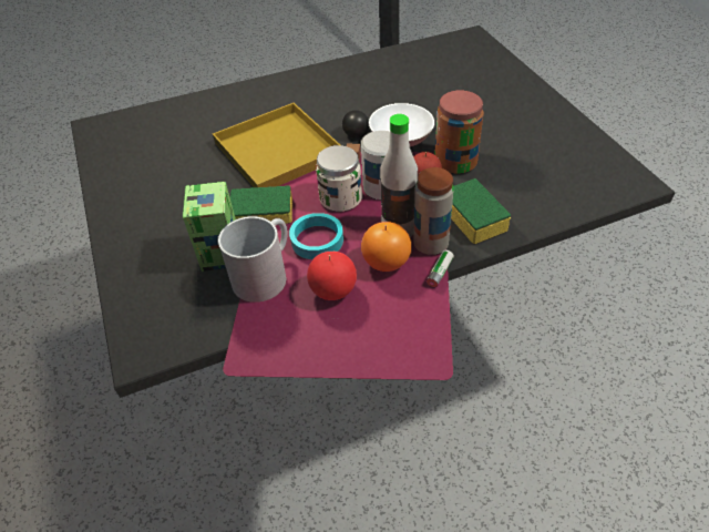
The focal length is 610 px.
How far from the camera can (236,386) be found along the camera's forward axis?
70.79 inches

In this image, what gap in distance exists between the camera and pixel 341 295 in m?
0.96

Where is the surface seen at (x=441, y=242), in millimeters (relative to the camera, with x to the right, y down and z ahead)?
(146, -40, 1020)

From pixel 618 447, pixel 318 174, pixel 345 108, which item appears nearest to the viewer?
pixel 318 174

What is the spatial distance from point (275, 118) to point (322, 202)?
1.014 feet

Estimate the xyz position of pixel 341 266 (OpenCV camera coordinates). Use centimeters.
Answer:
(-1.9, 0.1, 94.5)

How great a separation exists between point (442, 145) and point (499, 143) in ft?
0.55

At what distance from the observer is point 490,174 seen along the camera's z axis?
1.18 metres

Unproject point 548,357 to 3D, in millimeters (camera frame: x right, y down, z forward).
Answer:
(583, 274, 1805)

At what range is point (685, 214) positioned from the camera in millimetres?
2184

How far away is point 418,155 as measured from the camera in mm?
1142

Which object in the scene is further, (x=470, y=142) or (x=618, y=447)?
(x=618, y=447)

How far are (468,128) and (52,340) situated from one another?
1501mm

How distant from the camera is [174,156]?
4.158 ft

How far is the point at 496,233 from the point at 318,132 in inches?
17.85

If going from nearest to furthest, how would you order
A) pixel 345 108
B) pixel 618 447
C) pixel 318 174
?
pixel 318 174 → pixel 345 108 → pixel 618 447

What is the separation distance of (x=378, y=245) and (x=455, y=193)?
8.25 inches

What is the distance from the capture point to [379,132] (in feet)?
3.63

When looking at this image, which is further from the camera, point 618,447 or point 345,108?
point 618,447

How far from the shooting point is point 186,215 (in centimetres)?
95.6

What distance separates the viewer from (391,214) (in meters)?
1.03

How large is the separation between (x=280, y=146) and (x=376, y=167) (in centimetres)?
27.1
